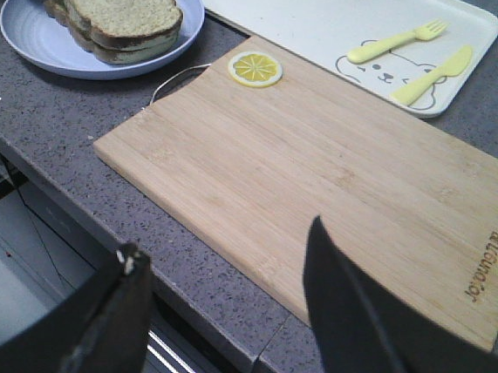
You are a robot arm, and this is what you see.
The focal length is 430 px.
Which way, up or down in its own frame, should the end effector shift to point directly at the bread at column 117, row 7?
up
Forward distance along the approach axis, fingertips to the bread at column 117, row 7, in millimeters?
around 379 mm
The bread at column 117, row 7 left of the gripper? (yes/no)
yes
